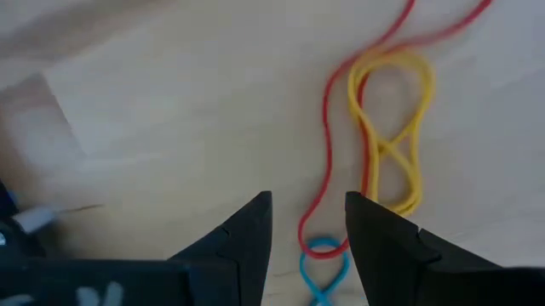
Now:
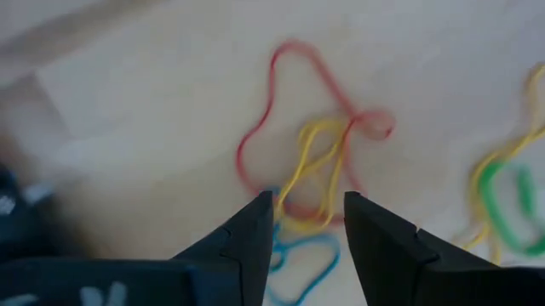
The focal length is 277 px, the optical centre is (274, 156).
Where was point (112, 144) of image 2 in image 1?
[130, 166]
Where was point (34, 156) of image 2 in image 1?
[37, 173]
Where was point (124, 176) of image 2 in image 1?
[142, 205]
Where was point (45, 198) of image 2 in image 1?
[46, 226]
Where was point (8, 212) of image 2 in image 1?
[2, 244]
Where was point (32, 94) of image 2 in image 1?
[39, 99]
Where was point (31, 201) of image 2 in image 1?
[29, 229]
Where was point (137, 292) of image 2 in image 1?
on the gripper
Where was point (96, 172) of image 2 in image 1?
[108, 197]
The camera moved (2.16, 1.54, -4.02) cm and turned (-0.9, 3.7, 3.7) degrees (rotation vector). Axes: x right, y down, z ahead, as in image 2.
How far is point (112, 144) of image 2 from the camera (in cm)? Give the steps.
Match in image 1: (130, 166)
Lens distortion: small
With the camera's turn undone = (130, 166) rotated by (0.9, -3.7, -3.7) degrees = (107, 172)
Shift in y = 172 - 144 = 28 px
Pixels from centre = 172 - 156 = 16 px
Depth = (focal length * move down - pixels from centre * move ahead) / shift = (277 * 1.54 - 16 * (-4.02)) / 28 = (426.58 - (-64.32)) / 28 = 490.9 / 28 = 17.5 cm
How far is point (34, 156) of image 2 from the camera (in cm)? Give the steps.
Match in image 1: (37, 173)
Lens distortion: small
With the camera's turn undone = (37, 173) rotated by (0.9, -3.7, -3.7) degrees = (6, 186)
Shift in y = 186 - 156 = 30 px
Pixels from centre = 186 - 156 = 30 px
Depth = (focal length * move down - pixels from centre * move ahead) / shift = (277 * 1.54 - 30 * (-4.02)) / 30 = (426.58 - (-120.6)) / 30 = 547.18 / 30 = 18.2 cm
